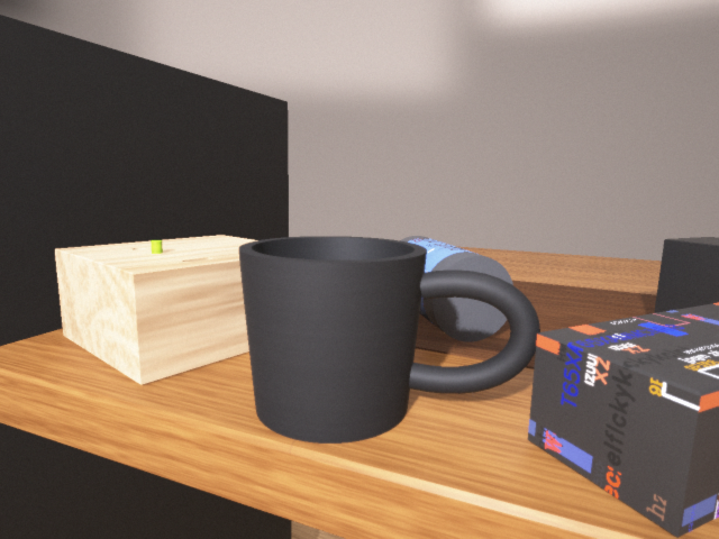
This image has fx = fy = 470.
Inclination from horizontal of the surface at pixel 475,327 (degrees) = 90
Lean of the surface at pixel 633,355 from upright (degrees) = 90
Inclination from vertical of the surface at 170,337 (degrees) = 0
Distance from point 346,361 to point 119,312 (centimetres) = 11.5
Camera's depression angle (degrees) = 11
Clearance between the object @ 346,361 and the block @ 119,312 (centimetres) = 3.6
